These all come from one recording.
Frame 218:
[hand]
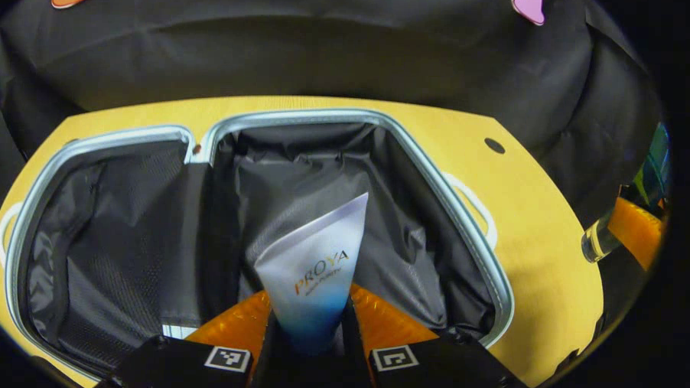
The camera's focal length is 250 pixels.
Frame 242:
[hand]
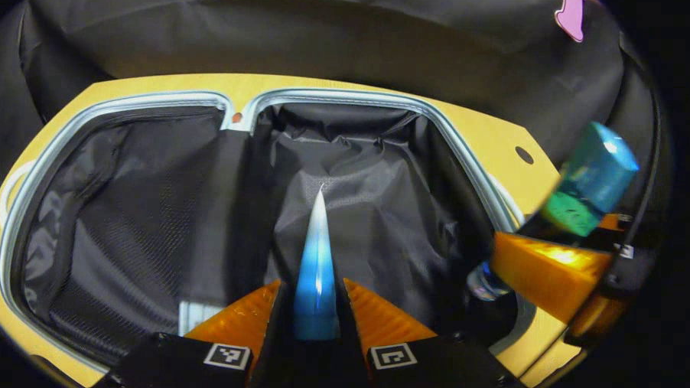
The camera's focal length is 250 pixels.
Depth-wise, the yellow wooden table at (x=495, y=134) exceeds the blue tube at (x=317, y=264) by 26 cm.
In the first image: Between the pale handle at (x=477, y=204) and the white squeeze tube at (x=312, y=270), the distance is 29 cm.
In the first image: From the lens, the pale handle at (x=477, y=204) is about 30 cm away.
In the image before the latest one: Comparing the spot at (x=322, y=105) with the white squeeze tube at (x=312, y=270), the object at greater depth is the spot at (x=322, y=105).
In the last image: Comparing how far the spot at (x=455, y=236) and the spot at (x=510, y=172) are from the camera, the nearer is the spot at (x=455, y=236).
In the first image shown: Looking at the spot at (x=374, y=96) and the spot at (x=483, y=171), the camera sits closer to the spot at (x=483, y=171).
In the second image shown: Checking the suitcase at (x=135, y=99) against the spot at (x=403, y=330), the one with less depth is the spot at (x=403, y=330).
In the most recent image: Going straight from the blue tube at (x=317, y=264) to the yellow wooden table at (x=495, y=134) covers 45 cm.
